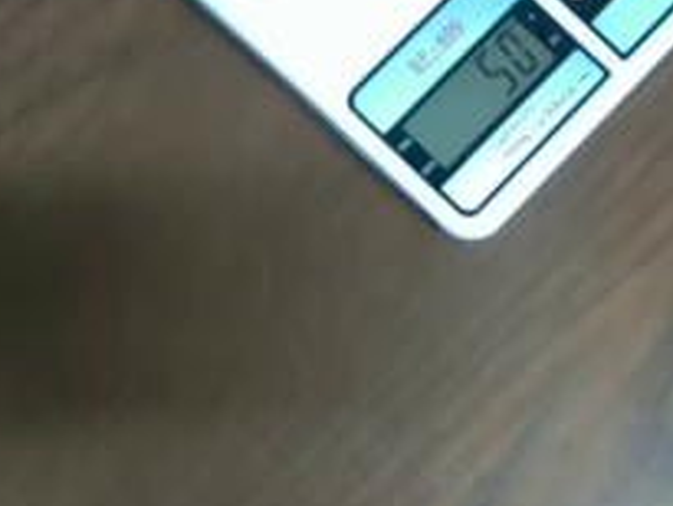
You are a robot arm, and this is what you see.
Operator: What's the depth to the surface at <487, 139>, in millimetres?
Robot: 339 mm.
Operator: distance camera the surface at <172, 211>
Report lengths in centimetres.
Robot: 36.4 cm.
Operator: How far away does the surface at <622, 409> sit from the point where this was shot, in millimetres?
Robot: 330 mm.
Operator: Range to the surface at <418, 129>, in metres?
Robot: 0.340 m.
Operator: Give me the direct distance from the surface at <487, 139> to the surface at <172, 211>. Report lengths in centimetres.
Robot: 10.7 cm.
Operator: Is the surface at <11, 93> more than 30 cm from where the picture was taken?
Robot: Yep.
